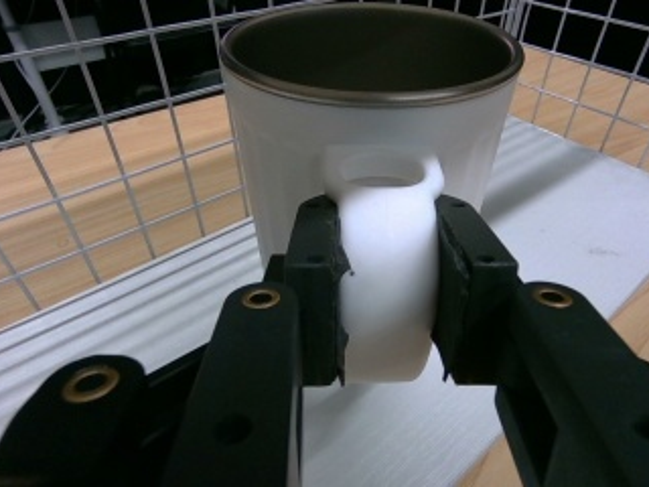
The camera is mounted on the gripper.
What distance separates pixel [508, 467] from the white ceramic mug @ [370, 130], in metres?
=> Roughly 0.125 m.
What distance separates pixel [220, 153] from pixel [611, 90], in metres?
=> Roughly 0.359 m.
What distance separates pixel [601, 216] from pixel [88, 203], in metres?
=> Roughly 0.291 m.
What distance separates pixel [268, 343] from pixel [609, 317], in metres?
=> Roughly 0.171 m.
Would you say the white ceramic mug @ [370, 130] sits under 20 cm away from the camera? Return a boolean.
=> true
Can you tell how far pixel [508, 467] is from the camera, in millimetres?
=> Looks like 146 mm.
